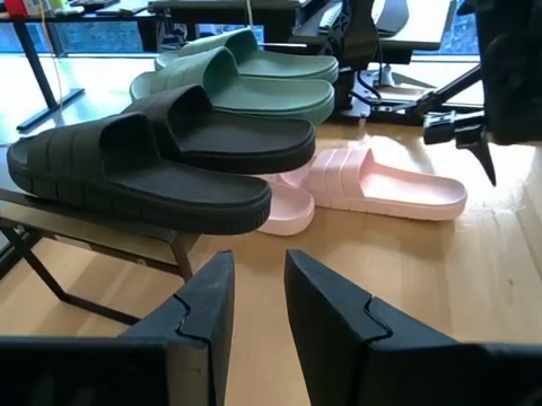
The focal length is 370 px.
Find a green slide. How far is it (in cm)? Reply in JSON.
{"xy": [242, 95], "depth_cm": 43.6}
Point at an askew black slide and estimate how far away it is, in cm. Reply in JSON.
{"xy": [88, 165], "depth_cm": 26.8}
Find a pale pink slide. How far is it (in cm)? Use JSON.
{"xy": [291, 201], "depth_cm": 53.8}
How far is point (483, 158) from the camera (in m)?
0.43
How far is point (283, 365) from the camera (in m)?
0.36
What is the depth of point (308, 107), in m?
0.39
